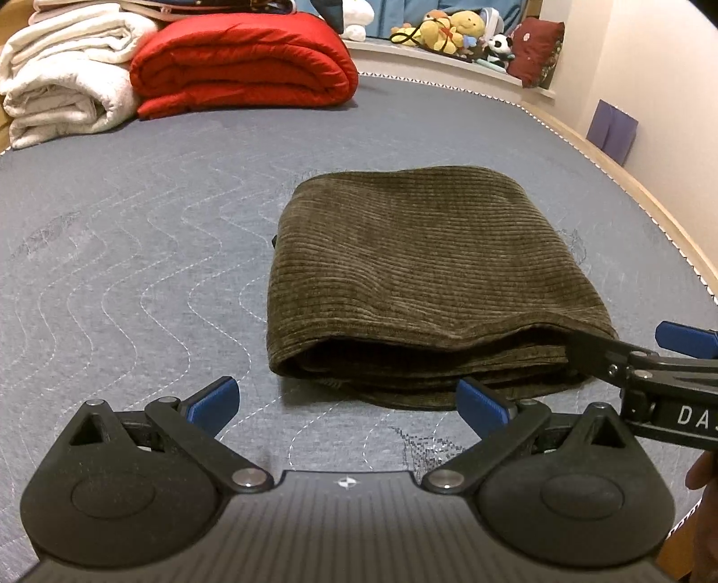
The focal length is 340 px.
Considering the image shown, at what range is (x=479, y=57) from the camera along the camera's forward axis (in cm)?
120.6

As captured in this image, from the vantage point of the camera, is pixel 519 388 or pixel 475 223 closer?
pixel 519 388

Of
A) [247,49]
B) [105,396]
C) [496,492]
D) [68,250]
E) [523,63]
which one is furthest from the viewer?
[523,63]

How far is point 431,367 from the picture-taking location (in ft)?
0.766

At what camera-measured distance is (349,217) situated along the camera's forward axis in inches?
11.73

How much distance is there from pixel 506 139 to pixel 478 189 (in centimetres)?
64.3

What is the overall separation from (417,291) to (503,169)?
21.12 inches

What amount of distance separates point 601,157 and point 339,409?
119.3 cm

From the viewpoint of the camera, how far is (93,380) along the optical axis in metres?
0.225

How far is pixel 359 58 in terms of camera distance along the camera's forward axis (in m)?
1.086

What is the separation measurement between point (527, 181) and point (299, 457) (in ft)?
2.198

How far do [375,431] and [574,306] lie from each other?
0.212 meters

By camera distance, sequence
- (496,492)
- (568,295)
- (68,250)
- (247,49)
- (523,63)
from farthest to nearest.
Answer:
(523,63) → (247,49) → (68,250) → (568,295) → (496,492)

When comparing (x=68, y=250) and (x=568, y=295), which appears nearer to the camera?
(x=568, y=295)

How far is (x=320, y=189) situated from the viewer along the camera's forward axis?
12.78 inches

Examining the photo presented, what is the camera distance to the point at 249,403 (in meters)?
0.239

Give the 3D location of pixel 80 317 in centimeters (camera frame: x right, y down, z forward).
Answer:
(-28.3, 1.7, 26.7)

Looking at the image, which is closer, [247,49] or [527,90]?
[247,49]

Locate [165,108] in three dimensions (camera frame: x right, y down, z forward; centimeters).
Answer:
(-48.6, -50.9, 67.6)

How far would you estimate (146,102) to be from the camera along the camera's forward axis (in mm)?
659

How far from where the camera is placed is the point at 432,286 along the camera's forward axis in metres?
0.264

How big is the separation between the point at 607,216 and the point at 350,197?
64.1cm

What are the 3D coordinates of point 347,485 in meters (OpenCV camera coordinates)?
(0.000, 0.037, 0.061)
